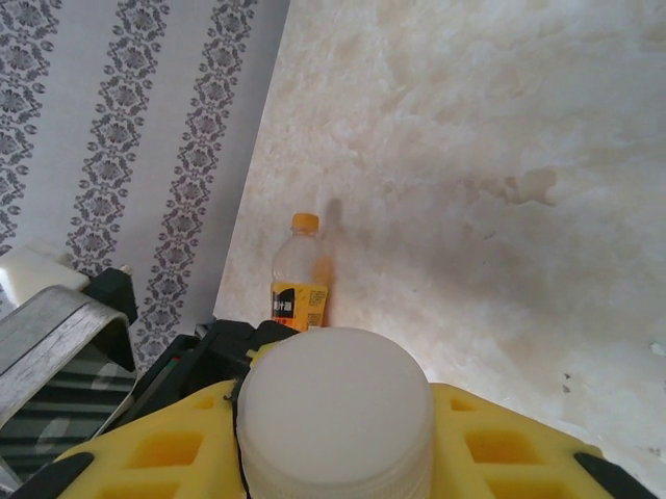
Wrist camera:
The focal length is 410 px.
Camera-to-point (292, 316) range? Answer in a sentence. The z-distance from the camera to point (292, 316) is 42.3cm.
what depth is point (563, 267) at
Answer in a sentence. Point (563, 267) is at a depth of 26.3cm.
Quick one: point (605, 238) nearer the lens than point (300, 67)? Yep
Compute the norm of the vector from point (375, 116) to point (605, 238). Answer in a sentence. The distance separating point (375, 116) and point (605, 238) is roughly 27.3cm.
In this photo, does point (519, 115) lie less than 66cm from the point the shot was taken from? Yep
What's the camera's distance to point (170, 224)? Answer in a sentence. Looking through the camera, point (170, 224) is about 71.4cm away.
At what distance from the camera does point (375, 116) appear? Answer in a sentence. Relative to the camera, point (375, 116) sits at a depth of 44.8cm.
